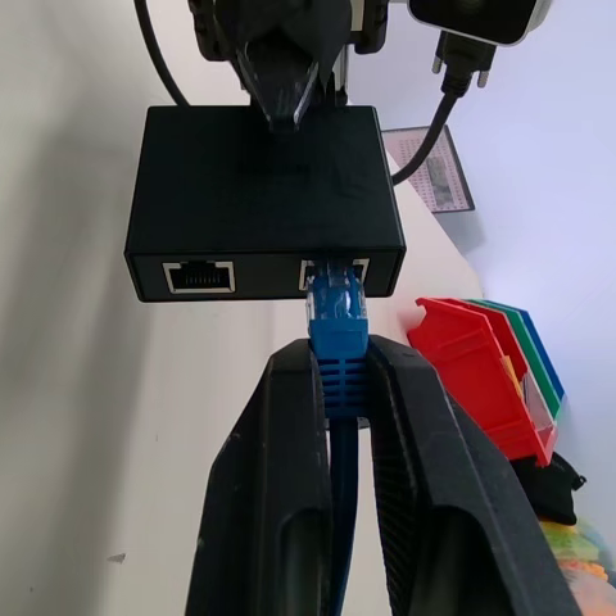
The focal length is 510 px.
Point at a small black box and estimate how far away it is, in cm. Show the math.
Position in the image: (265, 200)
Opposite edges: (132, 204), (395, 204)
Span in the image = 395 - 132 = 263 px
Physical span ≈ 6.3 cm
Depth = focal length · physical span / span in the image = 510 · 6.3 / 263 = 12.2 cm
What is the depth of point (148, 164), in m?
0.122
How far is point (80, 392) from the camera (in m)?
0.186
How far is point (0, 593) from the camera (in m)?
0.138
